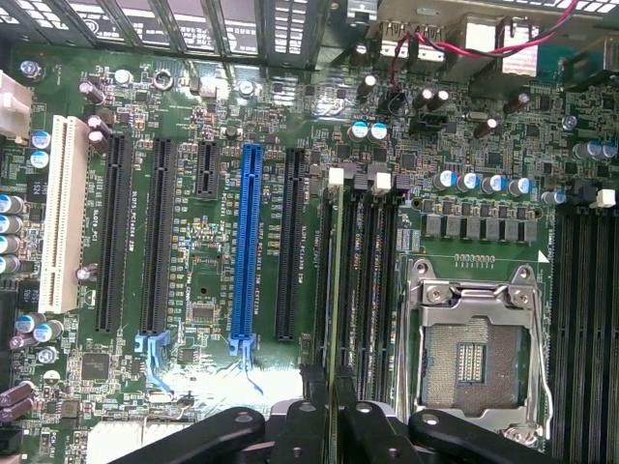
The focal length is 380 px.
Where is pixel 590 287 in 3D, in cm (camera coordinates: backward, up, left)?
(-19.9, -2.7, -14.9)

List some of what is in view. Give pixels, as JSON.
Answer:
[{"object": "long thin green memory stick", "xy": [335, 289]}]

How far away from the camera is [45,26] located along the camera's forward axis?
0.541 ft

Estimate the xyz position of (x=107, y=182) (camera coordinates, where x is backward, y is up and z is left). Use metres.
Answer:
(-0.173, 0.025, 0.092)

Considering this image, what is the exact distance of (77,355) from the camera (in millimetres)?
175

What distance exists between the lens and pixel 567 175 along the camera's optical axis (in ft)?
0.662

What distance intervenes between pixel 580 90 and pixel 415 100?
94 mm

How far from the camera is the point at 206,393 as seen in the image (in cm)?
18.0

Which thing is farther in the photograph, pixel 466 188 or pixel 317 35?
pixel 466 188

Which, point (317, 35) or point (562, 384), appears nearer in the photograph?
point (317, 35)

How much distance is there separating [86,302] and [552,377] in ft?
0.773

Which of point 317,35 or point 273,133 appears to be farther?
point 273,133

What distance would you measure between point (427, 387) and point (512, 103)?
0.150 m

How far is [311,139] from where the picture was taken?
0.189 m

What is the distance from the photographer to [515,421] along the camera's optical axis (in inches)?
7.50

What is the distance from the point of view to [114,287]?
0.568 feet

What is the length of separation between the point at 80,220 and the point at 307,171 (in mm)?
108

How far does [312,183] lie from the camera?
187 millimetres
